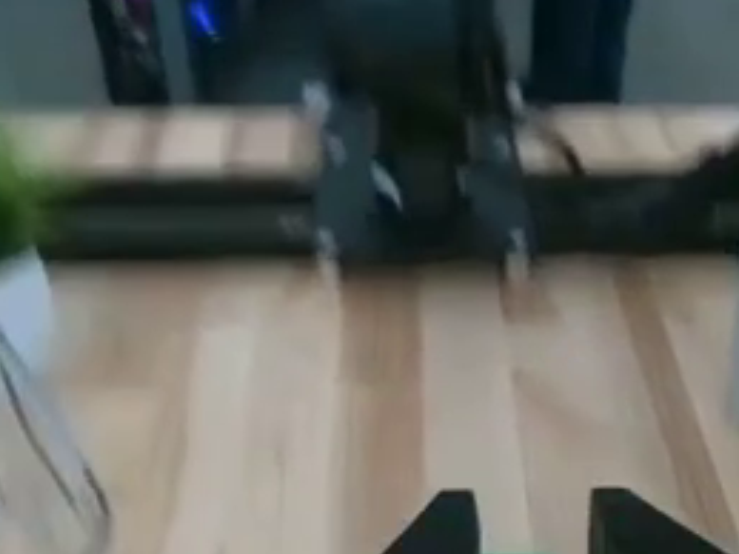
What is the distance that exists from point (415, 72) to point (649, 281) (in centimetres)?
17.7

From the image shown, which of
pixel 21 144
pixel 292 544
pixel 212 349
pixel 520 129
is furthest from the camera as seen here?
pixel 520 129

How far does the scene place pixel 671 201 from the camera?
20.29 inches

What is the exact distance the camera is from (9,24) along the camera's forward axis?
3068mm

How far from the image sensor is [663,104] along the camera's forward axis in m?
2.45

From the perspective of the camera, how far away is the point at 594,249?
1.747 ft

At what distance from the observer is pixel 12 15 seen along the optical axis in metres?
3.11

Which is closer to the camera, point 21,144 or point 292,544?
point 292,544

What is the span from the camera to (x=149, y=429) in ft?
1.44

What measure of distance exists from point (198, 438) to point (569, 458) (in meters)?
0.17

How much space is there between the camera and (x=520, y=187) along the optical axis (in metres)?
0.54

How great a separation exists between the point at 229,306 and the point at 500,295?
0.15 meters

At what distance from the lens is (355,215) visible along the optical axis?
0.53 meters

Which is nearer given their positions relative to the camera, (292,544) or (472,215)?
(292,544)

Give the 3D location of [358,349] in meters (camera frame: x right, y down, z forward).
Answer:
(-0.005, 0.038, 0.479)

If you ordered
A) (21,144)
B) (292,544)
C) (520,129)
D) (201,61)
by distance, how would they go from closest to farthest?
(292,544)
(21,144)
(520,129)
(201,61)

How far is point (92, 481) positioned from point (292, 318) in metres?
0.14

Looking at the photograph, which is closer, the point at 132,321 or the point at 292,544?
the point at 292,544

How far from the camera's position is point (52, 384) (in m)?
0.47

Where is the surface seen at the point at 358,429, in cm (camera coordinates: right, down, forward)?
(-0.5, 7.2, 43.2)

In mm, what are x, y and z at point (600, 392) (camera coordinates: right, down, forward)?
(114, 57, 444)

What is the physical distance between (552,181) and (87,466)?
0.31 m

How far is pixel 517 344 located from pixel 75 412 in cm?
22.1
